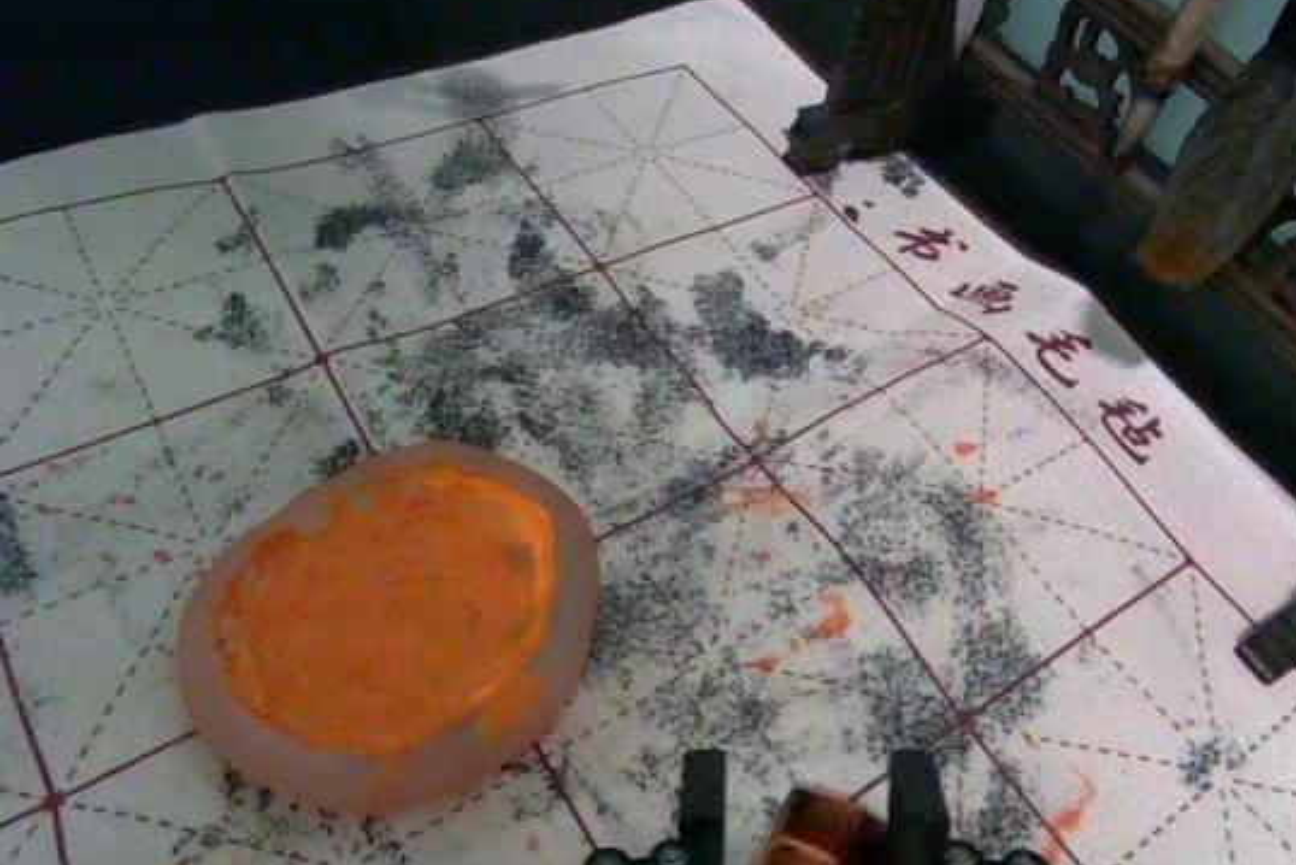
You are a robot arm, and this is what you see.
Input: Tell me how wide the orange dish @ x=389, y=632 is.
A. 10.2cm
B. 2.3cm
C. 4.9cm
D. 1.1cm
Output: A
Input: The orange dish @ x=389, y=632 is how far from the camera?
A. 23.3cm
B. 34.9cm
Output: A
